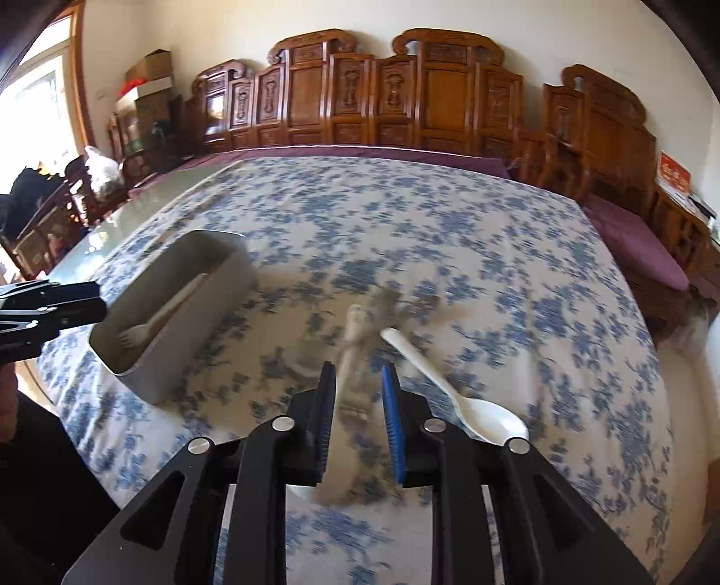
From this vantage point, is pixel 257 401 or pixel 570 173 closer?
pixel 257 401

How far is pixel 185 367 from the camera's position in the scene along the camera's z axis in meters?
0.226

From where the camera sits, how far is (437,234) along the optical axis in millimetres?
371

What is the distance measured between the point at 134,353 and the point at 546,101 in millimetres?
1547

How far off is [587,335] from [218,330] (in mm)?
407

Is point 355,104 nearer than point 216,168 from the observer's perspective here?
No

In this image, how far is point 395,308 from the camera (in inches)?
10.91

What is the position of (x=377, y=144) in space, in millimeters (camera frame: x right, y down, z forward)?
(90, -757, 1164)

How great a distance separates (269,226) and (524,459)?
0.429 meters

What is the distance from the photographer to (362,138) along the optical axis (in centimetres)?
116.7

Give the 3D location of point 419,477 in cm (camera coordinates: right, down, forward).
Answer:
(1.6, 4.7, 6.3)

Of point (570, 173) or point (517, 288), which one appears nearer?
point (517, 288)

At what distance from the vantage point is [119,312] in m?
0.234

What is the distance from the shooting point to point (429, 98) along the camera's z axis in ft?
3.159

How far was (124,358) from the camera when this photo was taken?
0.234 metres

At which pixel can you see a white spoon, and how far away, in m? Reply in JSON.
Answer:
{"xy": [455, 396], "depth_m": 0.203}

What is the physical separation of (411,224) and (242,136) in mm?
1515

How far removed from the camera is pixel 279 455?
0.215 ft
